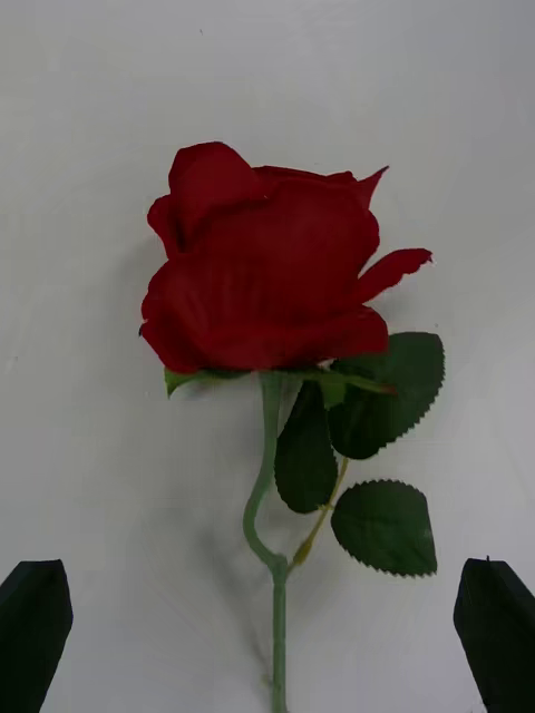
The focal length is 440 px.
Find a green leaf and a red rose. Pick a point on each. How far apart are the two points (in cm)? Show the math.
Green leaf: pixel (387, 526), depth ≈ 15.9 cm
Red rose: pixel (244, 265), depth ≈ 11.5 cm
Difference in the image plane ≈ 10.0 cm
Depth difference = 15.9 - 11.5 = 4.4 cm
Distance = sqrt(difference in the image plane^2 + depth difference^2) = sqrt(10.0^2 + 4.4^2) = 10.9 cm
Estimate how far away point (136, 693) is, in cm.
17.1
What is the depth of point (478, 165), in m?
0.215
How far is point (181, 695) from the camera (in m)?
0.178
